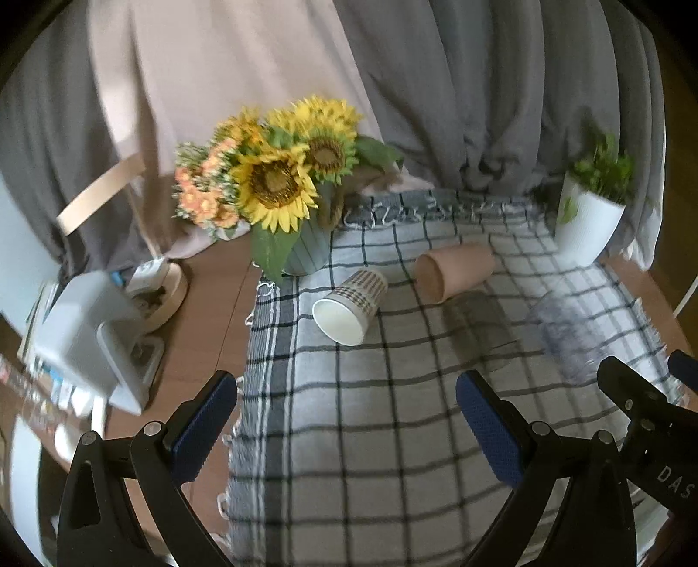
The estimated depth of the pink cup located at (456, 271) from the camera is 32.5 cm.
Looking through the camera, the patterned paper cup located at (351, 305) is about 30.6 cm away.
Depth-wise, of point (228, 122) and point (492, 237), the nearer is point (228, 122).
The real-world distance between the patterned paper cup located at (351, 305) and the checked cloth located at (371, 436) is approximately 14.9 cm.
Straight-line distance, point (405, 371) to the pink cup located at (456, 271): 14.2 cm.
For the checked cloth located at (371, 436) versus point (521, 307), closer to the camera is the checked cloth located at (371, 436).
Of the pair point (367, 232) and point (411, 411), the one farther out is point (367, 232).
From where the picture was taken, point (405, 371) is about 30.6 cm away.
